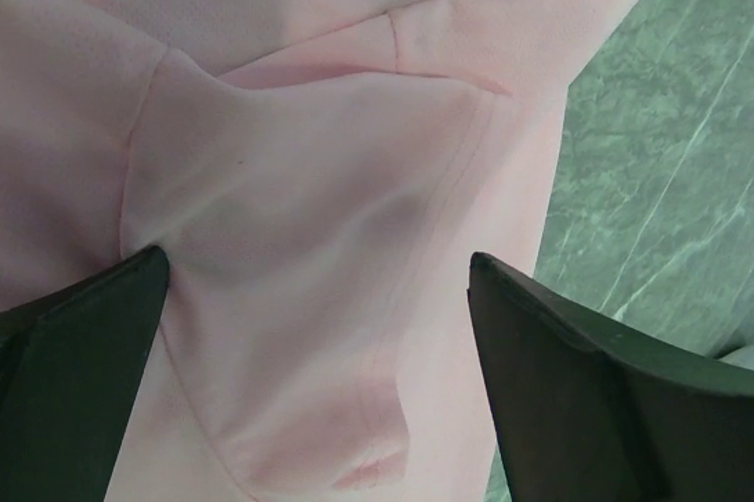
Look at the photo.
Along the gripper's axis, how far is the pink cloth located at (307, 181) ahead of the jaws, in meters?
Still 0.024 meters.
